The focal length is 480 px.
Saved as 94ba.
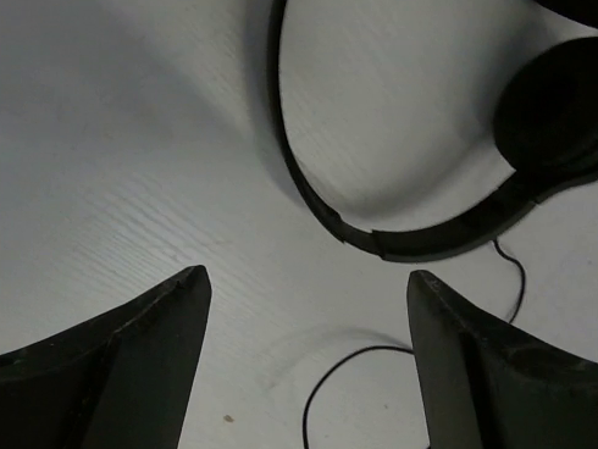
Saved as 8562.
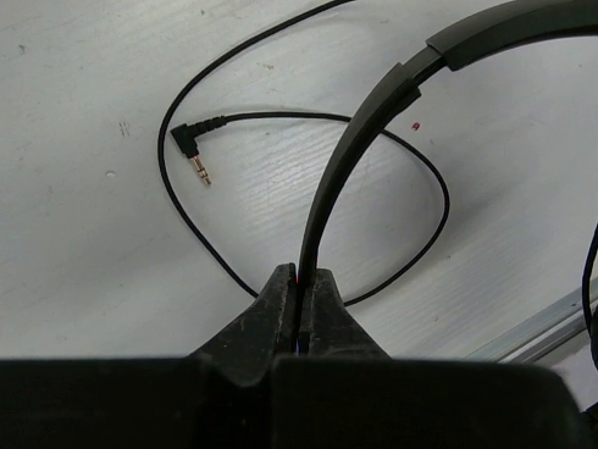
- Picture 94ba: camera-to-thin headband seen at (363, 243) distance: 22.4cm
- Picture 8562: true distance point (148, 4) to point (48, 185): 8.4cm
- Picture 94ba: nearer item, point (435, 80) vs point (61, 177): point (61, 177)
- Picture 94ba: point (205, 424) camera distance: 26.2cm
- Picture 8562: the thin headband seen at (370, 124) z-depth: 10.7cm
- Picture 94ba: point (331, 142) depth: 22.1cm
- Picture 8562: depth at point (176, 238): 22.1cm
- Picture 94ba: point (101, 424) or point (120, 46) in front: point (101, 424)
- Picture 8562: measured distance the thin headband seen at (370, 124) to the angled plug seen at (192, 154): 12.0cm
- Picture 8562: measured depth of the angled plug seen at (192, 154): 21.0cm
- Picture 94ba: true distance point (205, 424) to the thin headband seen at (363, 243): 13.4cm
